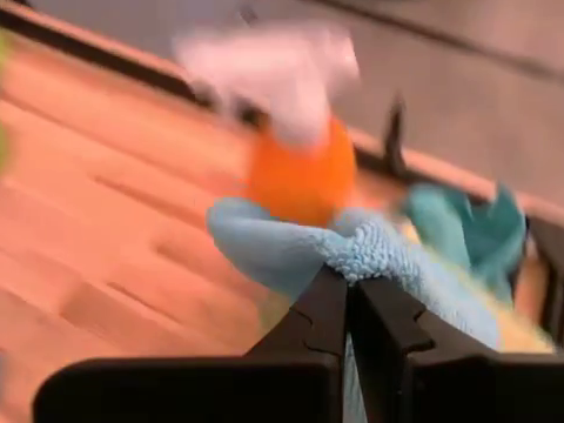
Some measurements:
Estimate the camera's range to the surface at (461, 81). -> 158.6cm
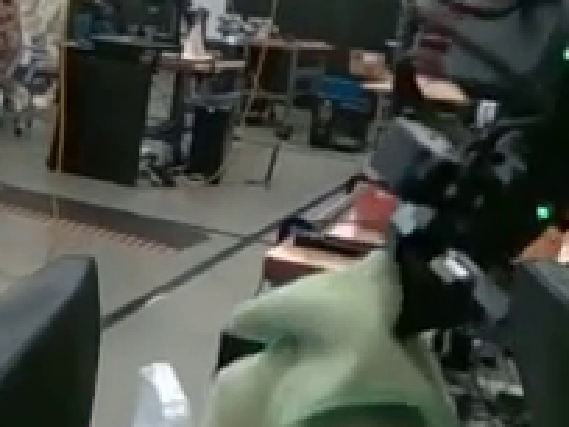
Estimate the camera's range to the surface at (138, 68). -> 589.7cm
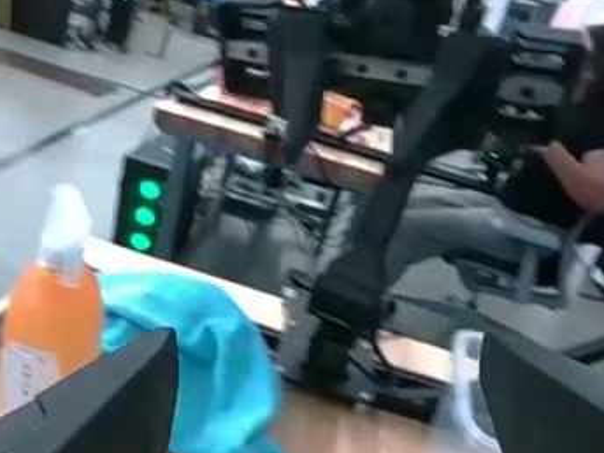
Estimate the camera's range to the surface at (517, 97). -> 29.1cm
